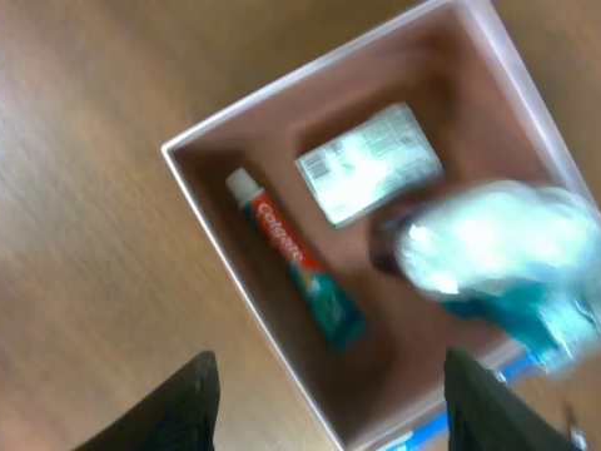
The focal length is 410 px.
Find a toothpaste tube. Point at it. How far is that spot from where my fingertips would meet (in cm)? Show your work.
Where the fingertips would meet: pixel (321, 373), depth ≈ 9.5 cm
Toothpaste tube: pixel (334, 312), depth ≈ 29.0 cm
Forward = object depth − fingertip depth = 29.0 − 9.5 = 19.5 cm
Right of the fingertips ≈ 0.9 cm
Down from the fingertips ≈ 2.8 cm
Total distance = √(forward² + right² + down²) = √(19.5² + 0.9² + 2.8²) = 19.7 cm
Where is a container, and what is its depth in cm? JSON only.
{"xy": [435, 62], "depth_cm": 29.5}
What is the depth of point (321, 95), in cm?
27.1
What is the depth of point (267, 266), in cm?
29.3
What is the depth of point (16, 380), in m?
0.284
